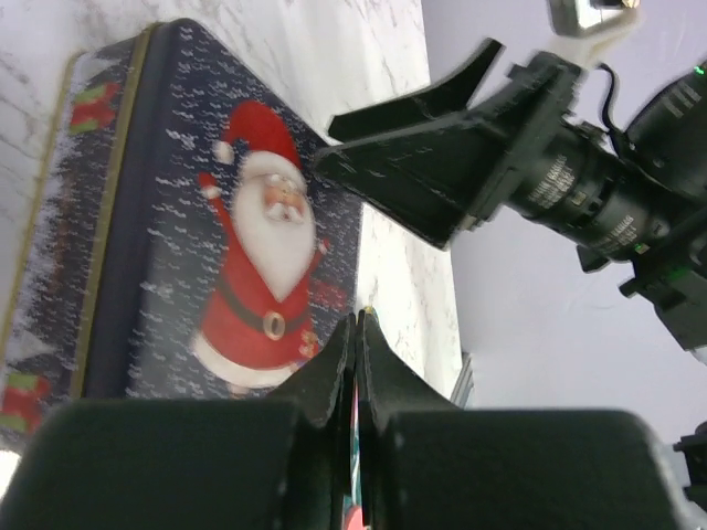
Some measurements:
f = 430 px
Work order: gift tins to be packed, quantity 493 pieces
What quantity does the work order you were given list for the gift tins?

The work order lists 493 pieces.

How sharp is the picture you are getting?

The image is somewhat soft and blurry.

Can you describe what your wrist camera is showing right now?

A dark blue box-like object decorated with a waving Santa Claus lies on a white marbled surface. Another robot arm with a black gripper reaches in from the upper right, and my own dark gripper fingers are at the bottom of the view. A plain pale surface fills the background on the right.

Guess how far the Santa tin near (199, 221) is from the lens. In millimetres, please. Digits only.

161

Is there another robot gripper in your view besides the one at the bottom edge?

Yes, at the upper right.

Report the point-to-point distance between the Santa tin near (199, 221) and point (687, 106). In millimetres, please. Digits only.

239

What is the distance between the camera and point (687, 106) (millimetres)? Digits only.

214

